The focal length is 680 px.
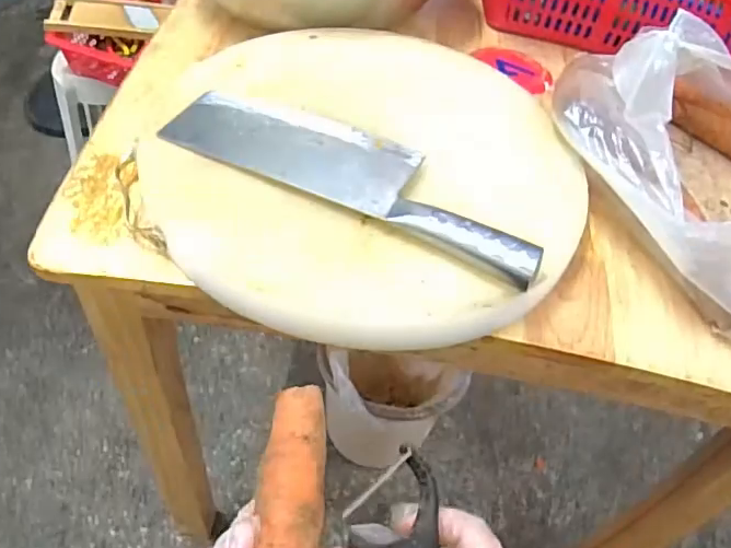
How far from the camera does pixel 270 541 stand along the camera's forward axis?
0.314m

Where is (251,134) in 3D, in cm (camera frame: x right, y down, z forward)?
(-8.9, -11.7, 54.3)

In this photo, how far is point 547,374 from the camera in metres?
0.571

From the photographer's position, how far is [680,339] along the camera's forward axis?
1.693 feet

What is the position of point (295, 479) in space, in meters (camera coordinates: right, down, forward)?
(-0.035, 0.106, 0.334)

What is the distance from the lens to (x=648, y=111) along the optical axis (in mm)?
548

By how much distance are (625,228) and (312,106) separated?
0.972 ft

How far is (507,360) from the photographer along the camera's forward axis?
0.575 metres

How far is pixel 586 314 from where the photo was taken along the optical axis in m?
0.520

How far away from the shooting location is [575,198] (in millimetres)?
533

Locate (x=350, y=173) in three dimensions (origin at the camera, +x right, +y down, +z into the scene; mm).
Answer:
(-10, -77, 513)

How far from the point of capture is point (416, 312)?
0.458 metres

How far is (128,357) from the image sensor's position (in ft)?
2.046
